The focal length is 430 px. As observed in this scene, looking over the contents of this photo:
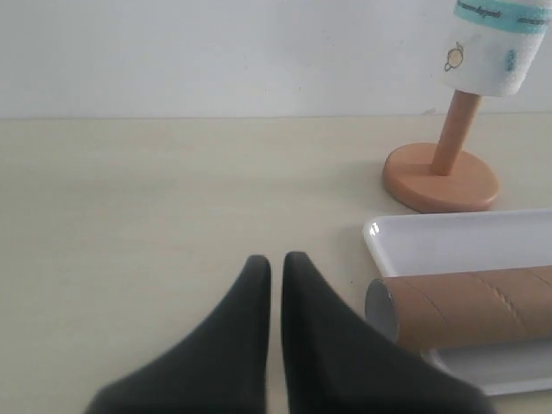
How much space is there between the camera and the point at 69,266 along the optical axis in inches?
15.28

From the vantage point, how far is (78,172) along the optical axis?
52.1 centimetres

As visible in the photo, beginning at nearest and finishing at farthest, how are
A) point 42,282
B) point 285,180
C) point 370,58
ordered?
point 42,282
point 285,180
point 370,58

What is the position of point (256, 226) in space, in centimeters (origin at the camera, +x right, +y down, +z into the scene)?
(-2.0, 2.0, 44.7)

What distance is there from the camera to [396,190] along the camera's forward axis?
0.484m

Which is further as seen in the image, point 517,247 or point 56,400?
point 517,247

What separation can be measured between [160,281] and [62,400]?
0.379 ft

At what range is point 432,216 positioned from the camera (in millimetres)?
458

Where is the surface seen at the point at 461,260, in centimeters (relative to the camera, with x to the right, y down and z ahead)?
(17.5, 5.1, 41.6)

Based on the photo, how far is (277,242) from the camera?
0.427 metres

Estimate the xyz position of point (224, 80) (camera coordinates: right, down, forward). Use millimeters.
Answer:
(-75, -186, 633)

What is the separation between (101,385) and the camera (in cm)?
29.6

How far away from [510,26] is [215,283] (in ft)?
1.079

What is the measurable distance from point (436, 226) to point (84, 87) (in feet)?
1.651

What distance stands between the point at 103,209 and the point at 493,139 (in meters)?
0.547

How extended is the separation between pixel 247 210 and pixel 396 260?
16.2 centimetres

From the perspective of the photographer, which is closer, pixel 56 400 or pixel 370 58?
pixel 56 400

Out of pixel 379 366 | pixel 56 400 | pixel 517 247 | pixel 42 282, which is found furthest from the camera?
pixel 517 247

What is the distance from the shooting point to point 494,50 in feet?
1.218

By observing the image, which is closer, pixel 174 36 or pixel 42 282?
pixel 42 282

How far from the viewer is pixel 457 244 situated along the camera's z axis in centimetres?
43.5

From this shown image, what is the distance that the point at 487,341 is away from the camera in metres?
0.304

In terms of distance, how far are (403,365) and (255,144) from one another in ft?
1.810
